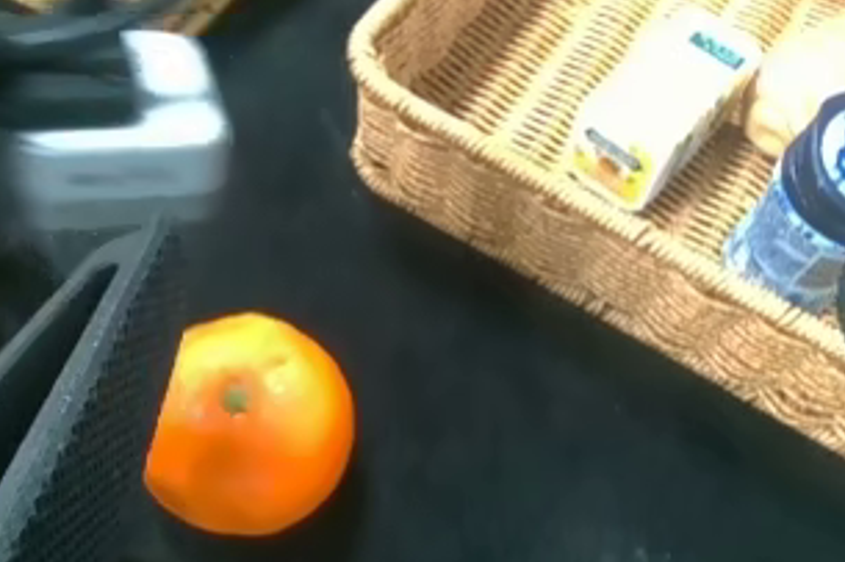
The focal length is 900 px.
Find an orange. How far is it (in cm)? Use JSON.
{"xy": [250, 444], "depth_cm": 28.6}
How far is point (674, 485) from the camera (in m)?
0.339
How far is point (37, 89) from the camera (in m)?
0.180
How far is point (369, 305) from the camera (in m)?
0.365
